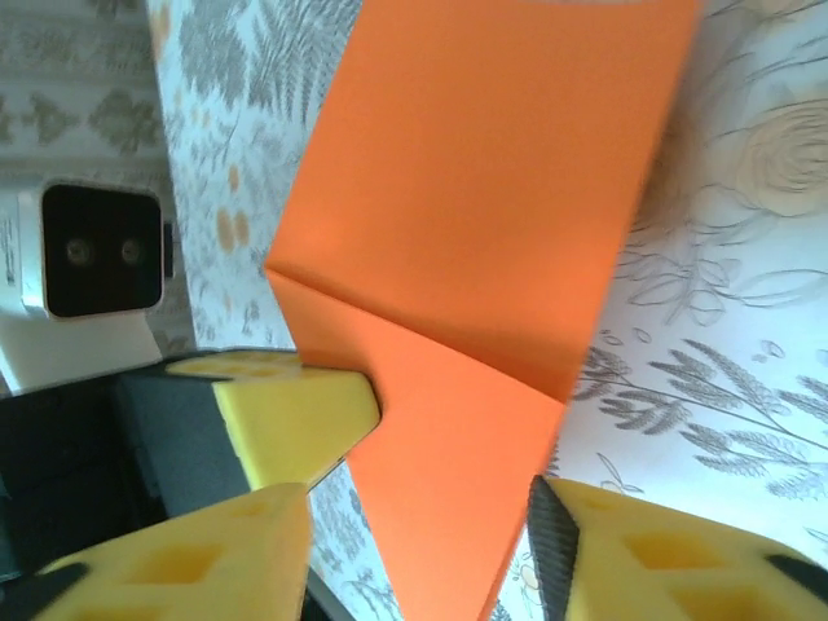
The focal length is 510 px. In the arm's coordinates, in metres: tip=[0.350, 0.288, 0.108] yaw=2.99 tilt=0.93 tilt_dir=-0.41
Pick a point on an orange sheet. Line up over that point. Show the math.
Orange sheet: pixel (467, 188)
Where the gripper would land: (564, 433)
Gap right in the picture ~ -0.028 m
Gap up in the picture ~ 0.056 m
Picture right, in the arm's axes = (cos(yaw), sin(yaw)) = (cos(2.99), sin(2.99)) = (-0.989, 0.151)
Picture up, in the arm's axes = (-sin(yaw), cos(yaw)) = (-0.151, -0.989)
Move = gap right * picture right + gap up * picture up = -0.028 * (-0.989, 0.151) + 0.056 * (-0.151, -0.989) = (0.019, -0.060) m
Goal = tip + move = (0.350, 0.288) + (0.019, -0.060) = (0.369, 0.228) m
Distance to move = sqrt(0.019**2 + (-0.060)**2) = 0.063 m
Lined up to begin with (within 0.02 m)? 0.063 >= 0.02, so no
